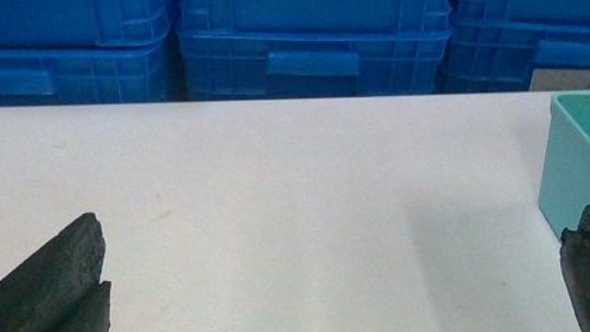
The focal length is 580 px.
(1) Which way must you shift to be aligned with the blue box at pixel (589, 163): left or right?
Solution: right
(2) How far is the blue box at pixel (589, 163) beyond where the jaws currently end, along the gripper axis in inches?
Solution: 9.0in
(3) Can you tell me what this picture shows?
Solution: A mostly empty white table with stacked blue plastic crates behind it, part of a light teal container at the right edge, and dark gripper fingers in the lower corners.
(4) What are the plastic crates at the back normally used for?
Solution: Storing and carrying things
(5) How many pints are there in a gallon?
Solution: 8 pints
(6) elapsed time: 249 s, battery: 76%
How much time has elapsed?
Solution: The elapsed time is 249 seconds.
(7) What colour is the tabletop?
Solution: White
